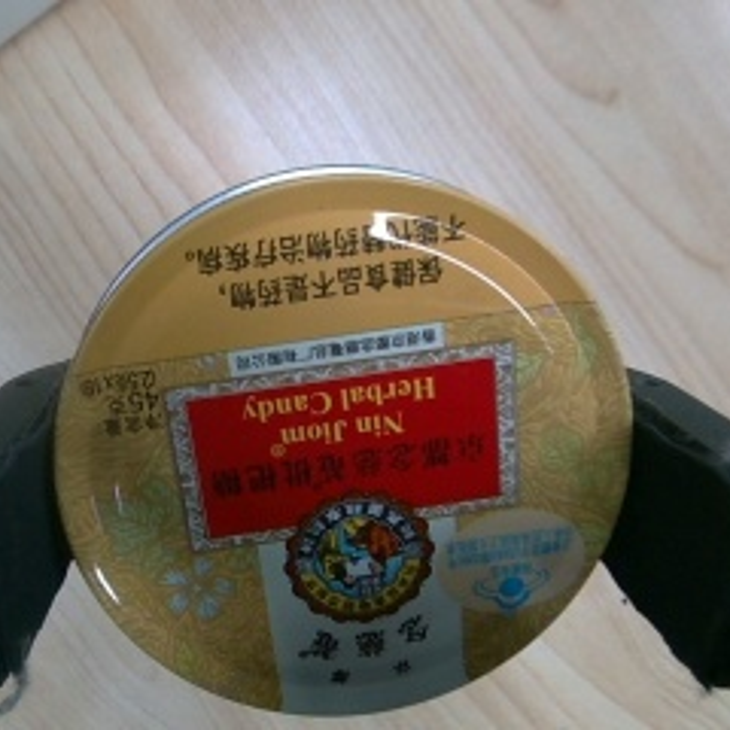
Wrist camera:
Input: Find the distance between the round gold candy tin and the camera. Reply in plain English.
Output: 74 millimeters.
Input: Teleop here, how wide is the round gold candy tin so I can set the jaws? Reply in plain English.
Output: About 66 millimeters, judging by the image.
